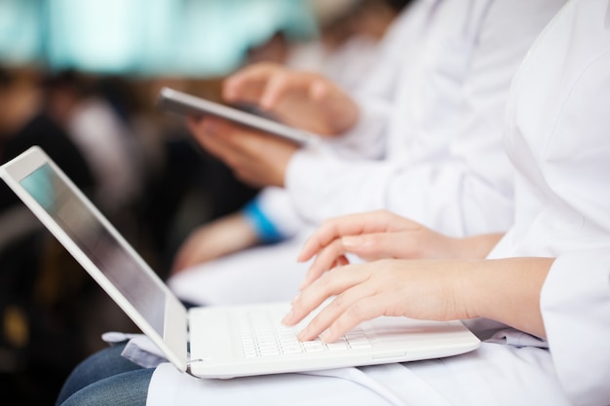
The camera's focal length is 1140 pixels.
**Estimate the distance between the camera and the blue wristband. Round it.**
1.74m.

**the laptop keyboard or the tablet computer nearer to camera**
The laptop keyboard.

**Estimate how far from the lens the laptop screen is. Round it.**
1.03m.

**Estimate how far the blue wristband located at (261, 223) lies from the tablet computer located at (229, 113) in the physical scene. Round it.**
0.45m.

